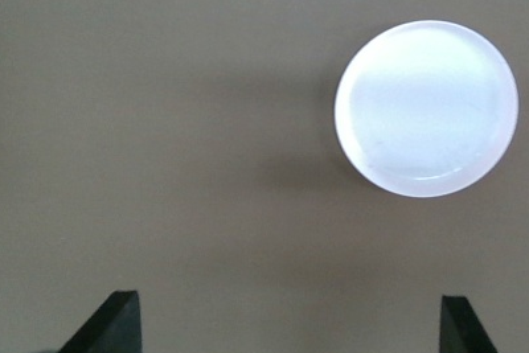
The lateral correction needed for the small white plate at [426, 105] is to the right.
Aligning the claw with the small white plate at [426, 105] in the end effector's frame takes 0.116 metres right and 0.033 metres up.
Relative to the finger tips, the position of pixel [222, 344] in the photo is lower.
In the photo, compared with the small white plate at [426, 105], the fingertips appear lower.
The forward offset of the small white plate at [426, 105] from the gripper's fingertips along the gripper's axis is 0.376 metres.
